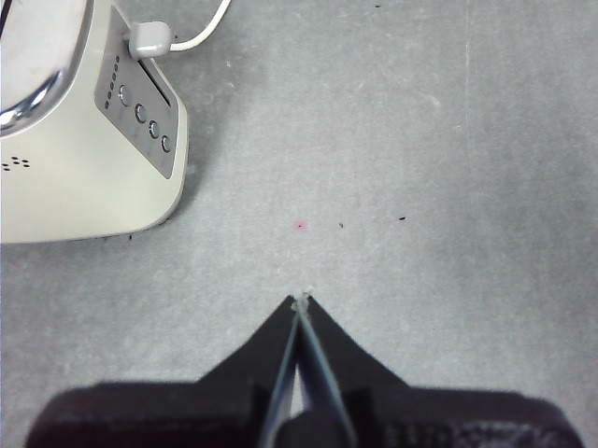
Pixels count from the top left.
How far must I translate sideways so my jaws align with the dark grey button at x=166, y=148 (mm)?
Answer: 115 mm left
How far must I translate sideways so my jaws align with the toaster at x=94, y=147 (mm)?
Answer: 135 mm left
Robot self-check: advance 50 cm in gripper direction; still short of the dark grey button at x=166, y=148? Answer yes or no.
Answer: No
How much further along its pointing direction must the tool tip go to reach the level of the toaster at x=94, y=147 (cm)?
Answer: 15 cm
